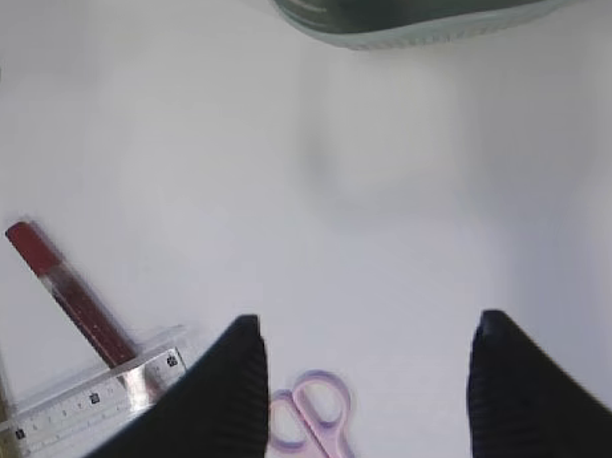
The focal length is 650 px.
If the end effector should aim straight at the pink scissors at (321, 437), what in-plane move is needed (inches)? 0.8 left; 7.7 down
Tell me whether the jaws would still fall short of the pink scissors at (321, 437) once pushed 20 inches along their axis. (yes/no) no
